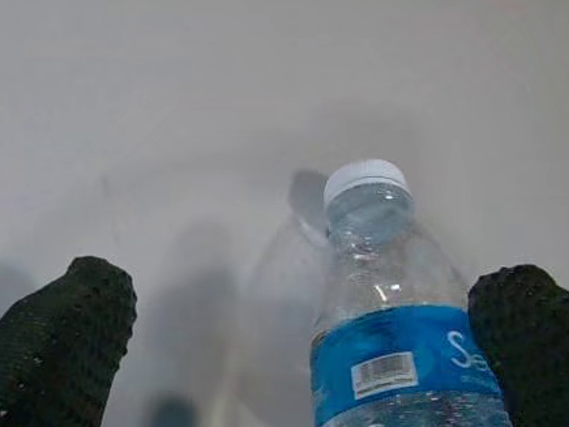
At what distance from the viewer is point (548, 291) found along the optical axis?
0.276 ft

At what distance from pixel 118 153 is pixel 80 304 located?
0.376 feet

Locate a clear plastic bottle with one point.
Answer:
(405,376)

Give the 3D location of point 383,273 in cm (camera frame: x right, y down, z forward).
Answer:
(3.0, 1.8, 16.3)

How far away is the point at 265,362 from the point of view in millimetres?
170

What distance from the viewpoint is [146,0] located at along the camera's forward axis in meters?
0.222

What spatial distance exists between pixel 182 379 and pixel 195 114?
0.329 ft

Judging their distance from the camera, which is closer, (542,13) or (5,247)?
(5,247)

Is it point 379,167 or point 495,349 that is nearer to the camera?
point 495,349

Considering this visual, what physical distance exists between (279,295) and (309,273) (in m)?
0.016

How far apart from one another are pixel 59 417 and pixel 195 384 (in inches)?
3.74

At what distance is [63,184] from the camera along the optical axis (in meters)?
0.168

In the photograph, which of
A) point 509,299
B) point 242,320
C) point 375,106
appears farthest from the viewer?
point 375,106

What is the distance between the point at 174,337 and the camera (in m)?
0.160

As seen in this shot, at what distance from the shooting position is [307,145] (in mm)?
226

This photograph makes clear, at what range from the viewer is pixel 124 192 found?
177mm

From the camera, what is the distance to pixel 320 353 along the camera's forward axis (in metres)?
0.144

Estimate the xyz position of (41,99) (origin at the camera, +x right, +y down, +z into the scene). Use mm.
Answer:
(-81, -38, 179)
